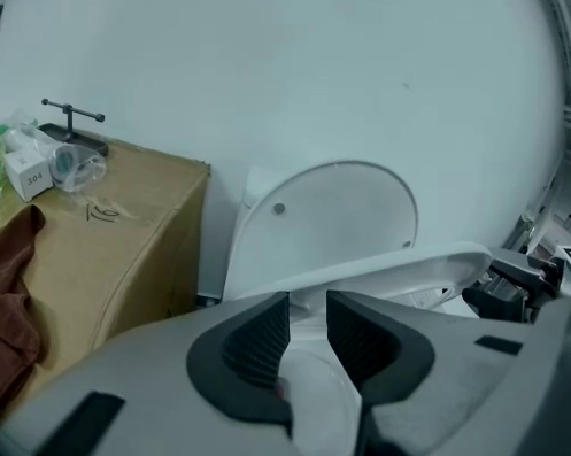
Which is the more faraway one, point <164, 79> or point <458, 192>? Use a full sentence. Of point <164, 79> and point <458, 192>, the more remote from the camera is point <458, 192>.
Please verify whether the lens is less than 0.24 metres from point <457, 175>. no
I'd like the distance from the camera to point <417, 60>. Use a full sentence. The z-distance from the camera to point <417, 60> is 0.247 metres.
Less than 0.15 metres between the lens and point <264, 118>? no
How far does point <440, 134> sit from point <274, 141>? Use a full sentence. The segment joining point <274, 141> and point <440, 134> has a length of 0.526 metres.
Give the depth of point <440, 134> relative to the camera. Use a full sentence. From the lens, point <440, 134> is about 0.375 metres away.
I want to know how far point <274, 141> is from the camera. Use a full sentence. In camera coordinates, point <274, 141> has a depth of 0.378 metres.
